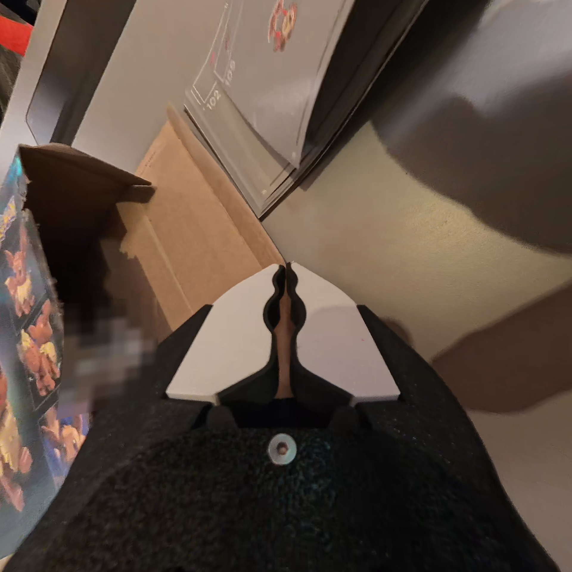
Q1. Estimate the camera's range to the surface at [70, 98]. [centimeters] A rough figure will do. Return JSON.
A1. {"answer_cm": 28}

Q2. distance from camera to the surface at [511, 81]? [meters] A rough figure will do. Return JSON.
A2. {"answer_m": 0.11}

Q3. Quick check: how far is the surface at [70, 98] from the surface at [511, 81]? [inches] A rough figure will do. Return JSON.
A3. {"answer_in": 16}

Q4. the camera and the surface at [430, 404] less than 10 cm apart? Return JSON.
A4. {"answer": true}

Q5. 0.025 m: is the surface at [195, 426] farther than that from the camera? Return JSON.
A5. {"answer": true}

